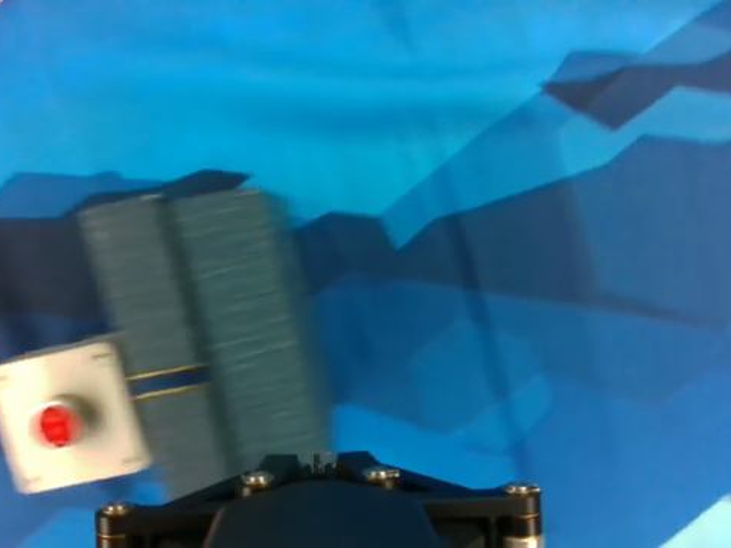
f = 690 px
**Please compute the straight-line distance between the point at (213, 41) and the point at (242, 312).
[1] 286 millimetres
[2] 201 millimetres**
[2]

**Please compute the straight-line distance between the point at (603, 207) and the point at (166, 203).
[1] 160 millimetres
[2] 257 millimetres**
[2]

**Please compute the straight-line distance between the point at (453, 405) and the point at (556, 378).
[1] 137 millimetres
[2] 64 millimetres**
[2]

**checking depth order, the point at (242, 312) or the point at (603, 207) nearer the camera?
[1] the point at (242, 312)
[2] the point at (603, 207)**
[1]

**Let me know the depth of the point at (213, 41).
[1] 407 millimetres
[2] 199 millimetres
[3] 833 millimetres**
[1]

